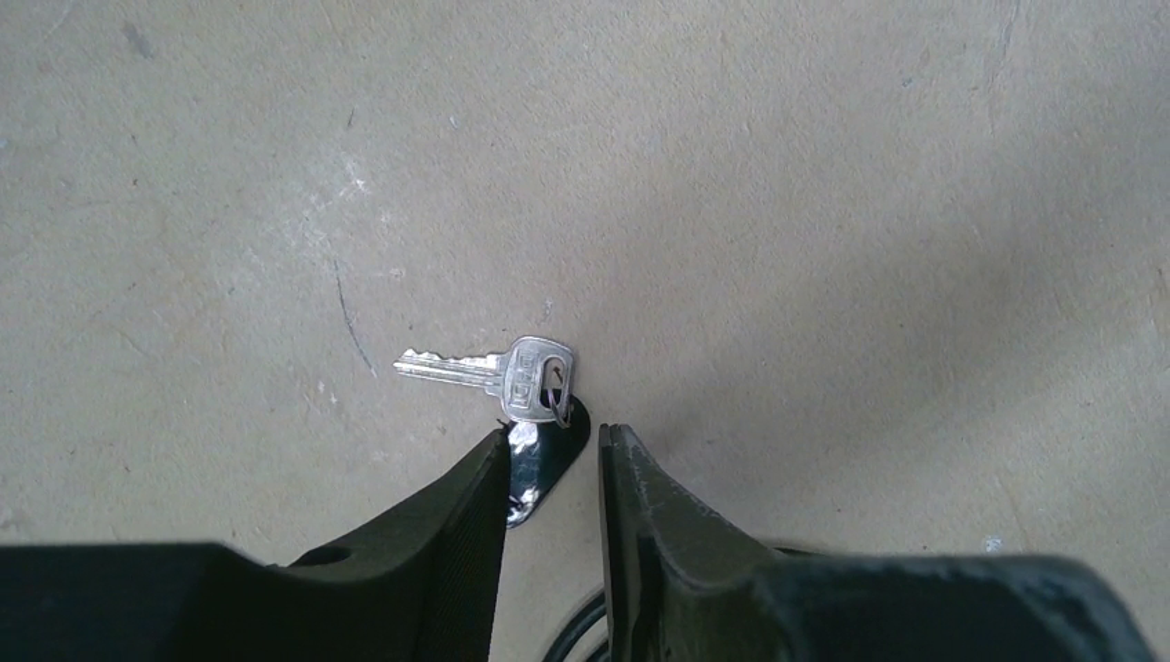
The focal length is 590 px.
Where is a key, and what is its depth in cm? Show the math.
Pixel: (505, 373)
Endpoints: (395, 367), (570, 383)
Apparent size = √((570 - 395)² + (383 - 367)²) = 176 px
True size ≈ 5.3 cm
Distance from the camera = focal length · true size / apparent size = 590 · 5.3 / 176 = 17.8 cm
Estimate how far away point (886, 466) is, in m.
0.177
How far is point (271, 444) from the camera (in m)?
0.182
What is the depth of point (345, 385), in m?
0.178
